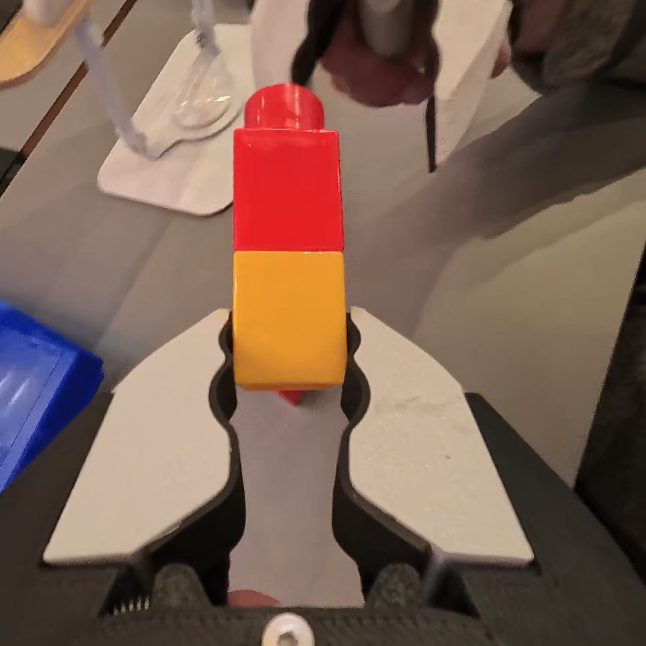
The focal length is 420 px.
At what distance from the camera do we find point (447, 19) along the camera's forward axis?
15.4 cm

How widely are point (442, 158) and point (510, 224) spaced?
0.174 metres

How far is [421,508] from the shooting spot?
6.8cm

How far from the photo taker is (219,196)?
0.373 metres

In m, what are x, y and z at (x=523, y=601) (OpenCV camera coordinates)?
(0.027, 0.037, 0.057)

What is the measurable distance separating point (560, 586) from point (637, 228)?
11.69 inches

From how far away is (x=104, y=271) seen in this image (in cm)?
37.3

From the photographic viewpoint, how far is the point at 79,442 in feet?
0.247

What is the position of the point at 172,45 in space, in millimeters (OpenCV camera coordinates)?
(-172, -311, 484)

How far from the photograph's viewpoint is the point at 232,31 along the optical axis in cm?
46.1

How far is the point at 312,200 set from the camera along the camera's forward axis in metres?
0.124

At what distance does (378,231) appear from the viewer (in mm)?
328

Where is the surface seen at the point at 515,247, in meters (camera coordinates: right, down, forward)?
(0.128, -0.050, 0.300)

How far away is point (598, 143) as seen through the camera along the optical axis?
1.044 ft
